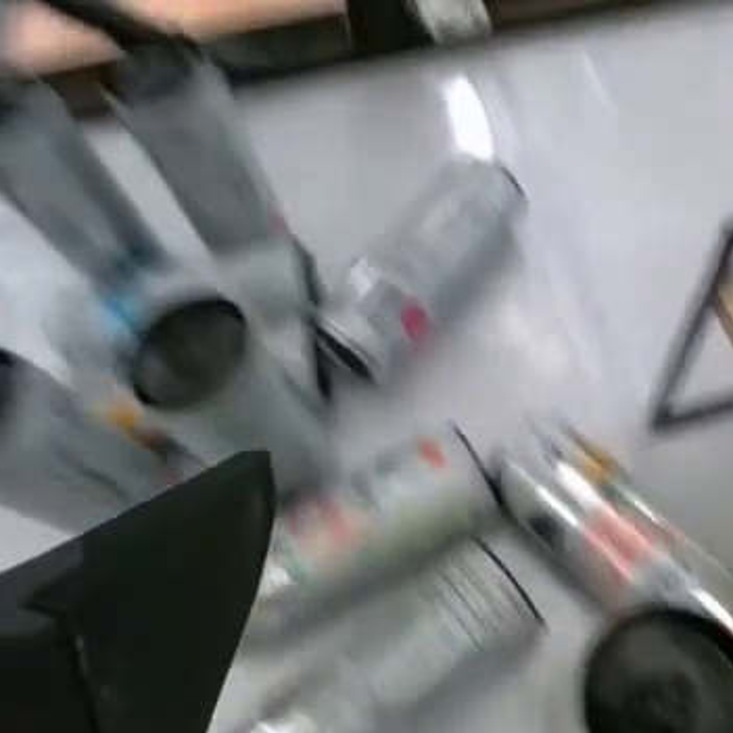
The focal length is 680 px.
Should you shift left or right to be lined up with the silver beverage can at (364,529)?
Relative to my fingers, the silver beverage can at (364,529) is on my left.

If I'm looking through this camera, how far away is the silver beverage can at (364,529) (millimeters)?
Along the camera's viewing axis, the silver beverage can at (364,529) is 330 millimetres out.

Is the silver beverage can at (364,529) higher or lower than the gripper's aim point in the wrist camera, and by what distance (millimeters)?
In the end effector frame, the vertical misalignment between the approach axis and the silver beverage can at (364,529) is 132 millimetres down.

